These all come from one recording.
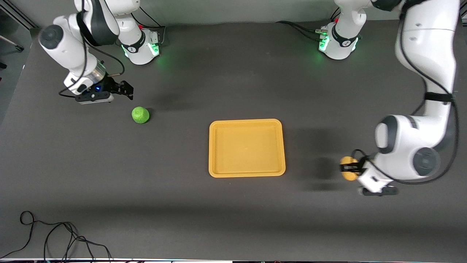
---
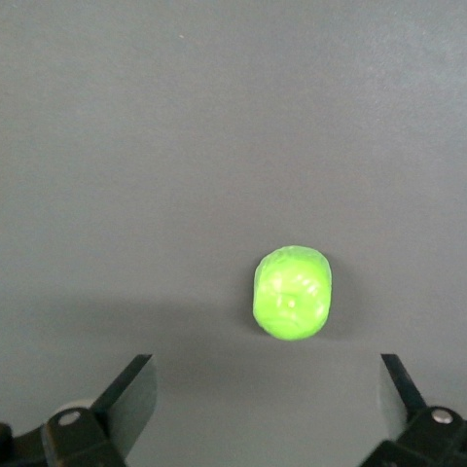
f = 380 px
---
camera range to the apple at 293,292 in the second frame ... 0.296 metres
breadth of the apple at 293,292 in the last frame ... 0.063 metres
